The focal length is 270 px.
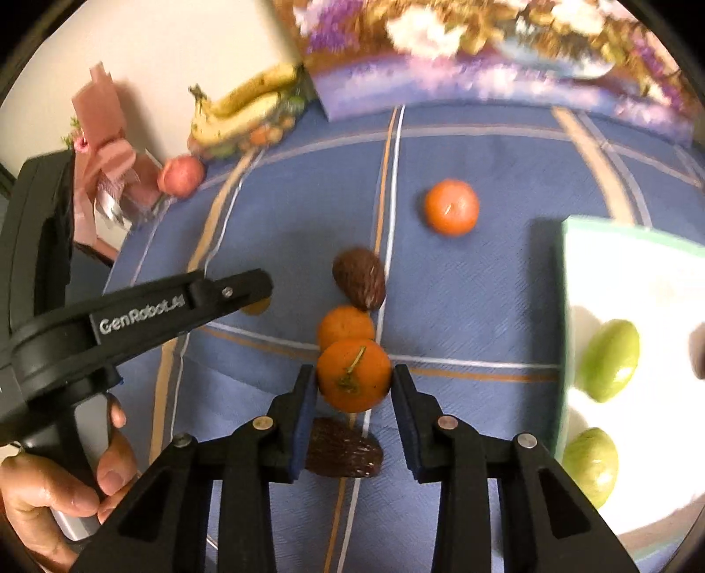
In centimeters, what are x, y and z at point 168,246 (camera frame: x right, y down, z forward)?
(-27.3, -8.4, 33.3)

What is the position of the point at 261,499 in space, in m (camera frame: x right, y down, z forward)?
(-0.021, 0.046, 0.048)

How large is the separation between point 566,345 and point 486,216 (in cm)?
11.0

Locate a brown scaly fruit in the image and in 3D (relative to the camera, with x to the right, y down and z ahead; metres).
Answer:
[359,278], at (0.005, -0.015, 0.169)

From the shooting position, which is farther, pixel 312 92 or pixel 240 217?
pixel 312 92

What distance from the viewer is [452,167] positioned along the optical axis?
20.0 cm

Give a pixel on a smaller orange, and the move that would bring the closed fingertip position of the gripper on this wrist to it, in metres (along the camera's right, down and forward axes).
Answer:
(346, 326), offset (-0.004, -0.022, 0.029)

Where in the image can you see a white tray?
[638, 287]

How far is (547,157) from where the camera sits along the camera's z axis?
169mm

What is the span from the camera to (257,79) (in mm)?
258

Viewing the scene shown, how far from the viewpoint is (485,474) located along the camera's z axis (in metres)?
0.053

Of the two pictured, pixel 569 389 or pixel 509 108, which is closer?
pixel 569 389

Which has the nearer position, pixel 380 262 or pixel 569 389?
pixel 569 389

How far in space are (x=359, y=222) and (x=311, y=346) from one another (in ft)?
0.344

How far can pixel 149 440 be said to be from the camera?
0.216 meters

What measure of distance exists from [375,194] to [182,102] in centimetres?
46.9

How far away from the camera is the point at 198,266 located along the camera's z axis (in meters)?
0.278

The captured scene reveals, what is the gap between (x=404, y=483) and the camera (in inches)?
5.27

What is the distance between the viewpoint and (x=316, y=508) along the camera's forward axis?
0.143 metres

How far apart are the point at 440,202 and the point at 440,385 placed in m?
0.116
